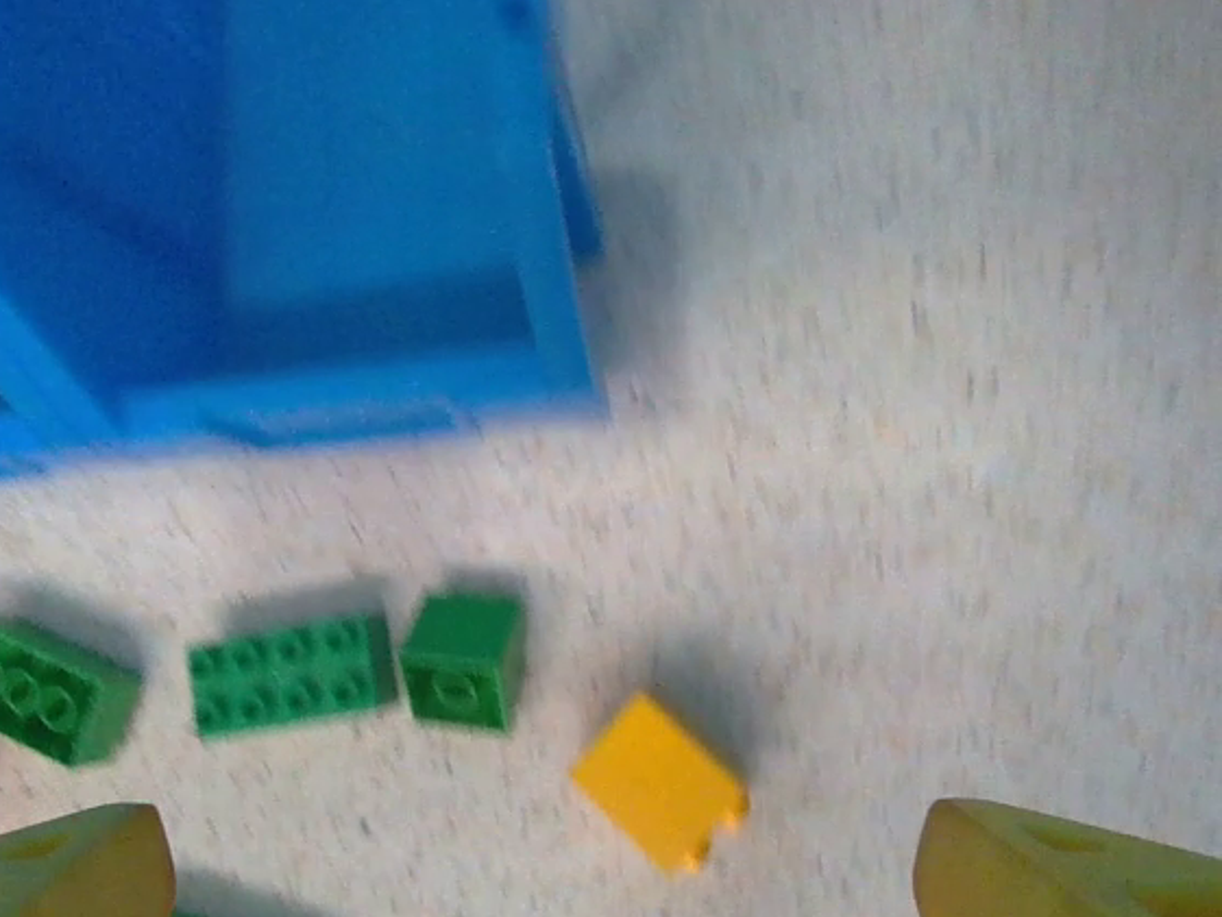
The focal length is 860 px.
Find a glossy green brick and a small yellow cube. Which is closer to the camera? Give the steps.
Glossy green brick: at (330, 667), depth ≈ 26.6 cm
Small yellow cube: at (652, 780), depth ≈ 23.0 cm
Compare the depths: 23.0 < 26.6
Closer: small yellow cube
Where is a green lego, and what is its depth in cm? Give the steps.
Pixel: (14, 678)
Endpoints: (12, 737), (59, 639)
Apparent size = √((59 - 12)² + (737 - 639)²) = 109 px
Actual size ≈ 3.6 cm
Depth = focal length × actual size / apparent size = 860 × 3.6 / 109 = 28.4 cm
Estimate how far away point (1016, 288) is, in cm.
25.0
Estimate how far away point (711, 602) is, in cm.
26.1
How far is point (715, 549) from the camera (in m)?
0.26
